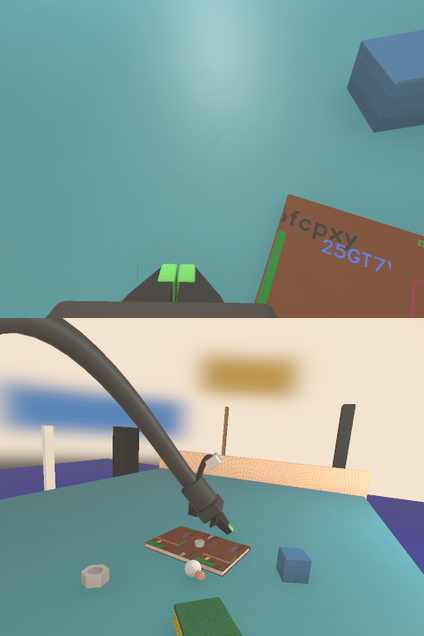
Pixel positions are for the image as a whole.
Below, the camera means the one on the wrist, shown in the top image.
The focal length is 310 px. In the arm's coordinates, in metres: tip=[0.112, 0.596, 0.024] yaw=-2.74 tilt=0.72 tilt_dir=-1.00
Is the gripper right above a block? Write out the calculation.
Block: pixel (400, 81)
Spot straight below the gripper: (183, 287)
Gap right in the image ≈ 0.139 m
Gap up in the image ≈ 0.102 m
Image right, in the arm's axes = (cos(yaw), sin(yaw)) = (cos(-2.74), sin(-2.74)) = (-0.920, -0.391)
Image up, in the arm's axes = (-sin(yaw), cos(yaw)) = (0.391, -0.920)
Move = gap right × image right + gap up × image up = 0.139 × (-0.920, -0.391) + 0.102 × (0.391, -0.920) = (-0.088, -0.148) m
Goal = tip + move = (0.112, 0.596) + (-0.088, -0.148) = (0.024, 0.448) m
Length of the move = √((-0.088)² + (-0.148)²) = 0.172 m
Lined up (within 0.02 m)? 0.172 ≥ 0.02, so no
